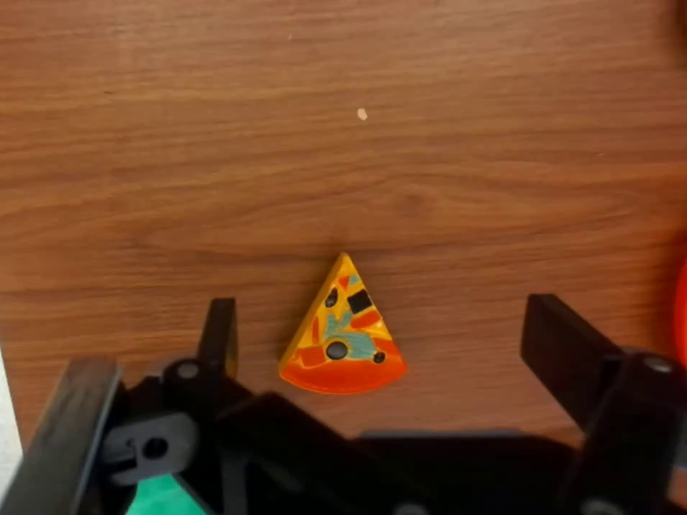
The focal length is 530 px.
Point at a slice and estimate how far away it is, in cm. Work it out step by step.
Position in the image: (340, 360)
Opposite edges: (279, 363), (378, 311)
Span in pixels = sqrt((378 - 279)**2 + (363 - 311)**2) = 112 px
Real span ~ 5.6 cm
Depth = focal length * real span / span in pixels = 530 * 5.6 / 112 = 26.5 cm
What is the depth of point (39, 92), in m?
0.24
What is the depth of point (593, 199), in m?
0.27
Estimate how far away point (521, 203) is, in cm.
26.8
